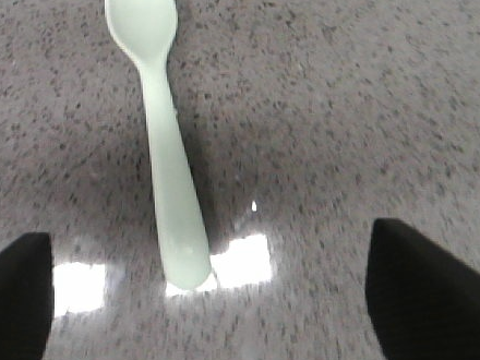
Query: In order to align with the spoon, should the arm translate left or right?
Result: Left
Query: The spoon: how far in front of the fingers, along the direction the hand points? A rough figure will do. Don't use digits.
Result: Fifteen centimetres
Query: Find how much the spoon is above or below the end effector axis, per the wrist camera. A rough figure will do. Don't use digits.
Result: Three centimetres up
